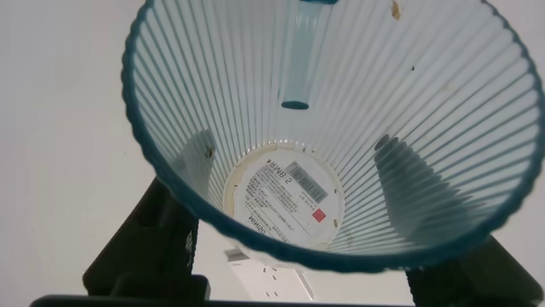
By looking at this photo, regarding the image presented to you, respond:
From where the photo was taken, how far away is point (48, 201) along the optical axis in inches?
13.39

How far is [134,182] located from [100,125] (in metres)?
0.075

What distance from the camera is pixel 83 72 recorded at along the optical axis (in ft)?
0.981

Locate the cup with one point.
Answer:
(341, 128)

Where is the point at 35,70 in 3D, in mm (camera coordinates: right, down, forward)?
(-262, -96, 305)

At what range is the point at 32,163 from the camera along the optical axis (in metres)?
0.332

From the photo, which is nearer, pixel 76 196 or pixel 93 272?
pixel 93 272

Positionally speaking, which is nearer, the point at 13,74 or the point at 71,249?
the point at 13,74

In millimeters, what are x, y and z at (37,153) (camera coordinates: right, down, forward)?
(-281, -4, 329)

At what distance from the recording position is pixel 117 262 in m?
0.068

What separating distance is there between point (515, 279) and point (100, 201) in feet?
1.244

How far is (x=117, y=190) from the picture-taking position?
1.084ft

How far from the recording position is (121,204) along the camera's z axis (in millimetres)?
333

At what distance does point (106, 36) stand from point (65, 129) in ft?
0.401

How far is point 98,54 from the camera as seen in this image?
290 mm

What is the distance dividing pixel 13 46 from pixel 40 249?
0.809ft

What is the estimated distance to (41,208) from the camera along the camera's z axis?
34.2 cm

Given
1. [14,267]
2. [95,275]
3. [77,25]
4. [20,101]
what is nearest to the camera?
[95,275]
